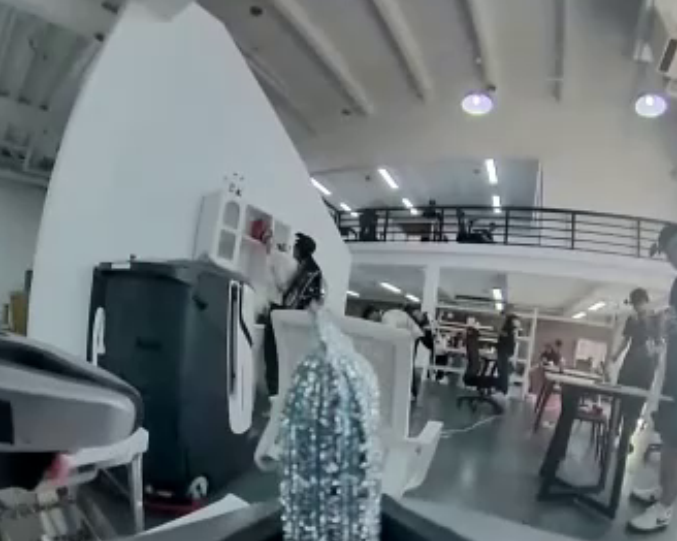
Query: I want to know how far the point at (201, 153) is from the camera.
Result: 97.5 in
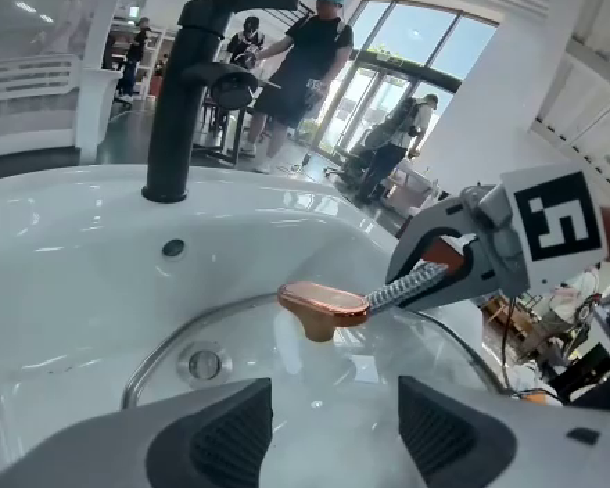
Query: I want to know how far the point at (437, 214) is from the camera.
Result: 6.7 in
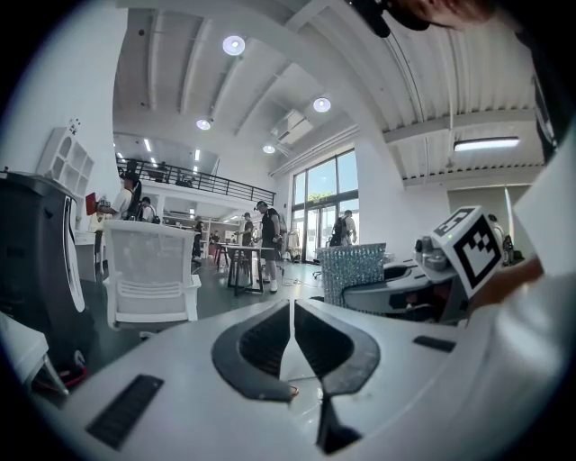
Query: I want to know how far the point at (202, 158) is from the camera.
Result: 184.7 in
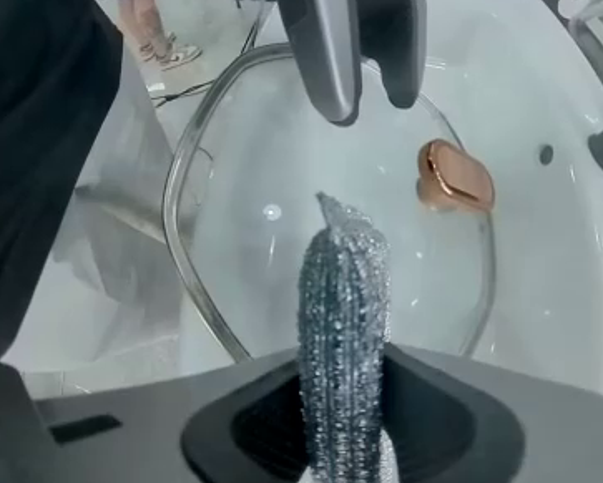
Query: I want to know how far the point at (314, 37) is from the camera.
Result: 3.9 in
